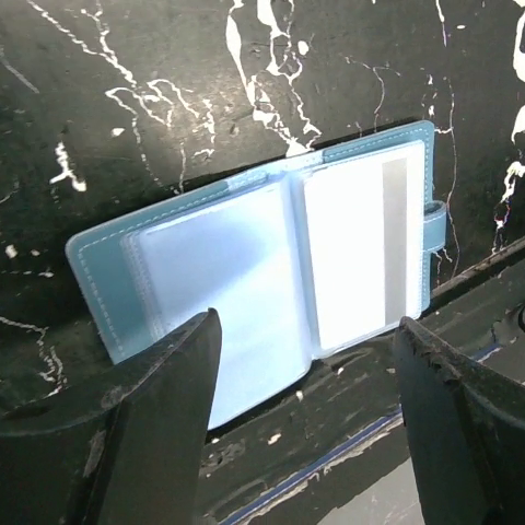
Along the line the hand is pointing, how far ahead of the fingertips does the card holder at (291, 246) lie? Give it in mm.
45

